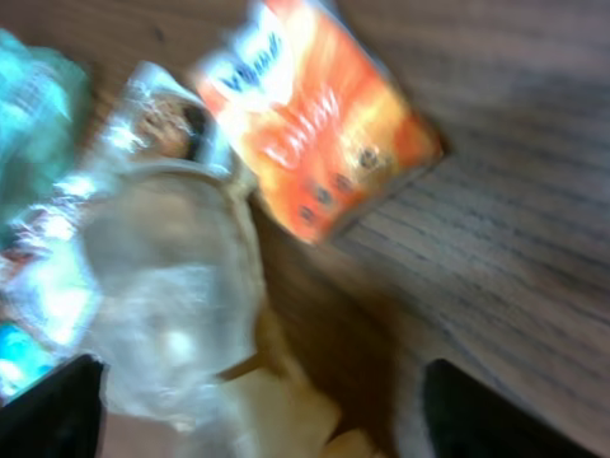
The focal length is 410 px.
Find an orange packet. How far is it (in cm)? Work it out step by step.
Position in the image: (325, 132)
Edges: (241, 155), (373, 62)
Apparent size = √((373 − 241)² + (155 − 62)²) = 161 px
Actual size ≈ 5.2 cm
Depth = focal length × actual size ÷ apparent size = 410 × 5.2 ÷ 161 = 13.2 cm
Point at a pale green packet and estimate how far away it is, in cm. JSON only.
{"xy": [29, 82], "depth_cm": 20.5}
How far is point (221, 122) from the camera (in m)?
0.15
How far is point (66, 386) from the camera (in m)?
0.08
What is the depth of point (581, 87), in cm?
11.5
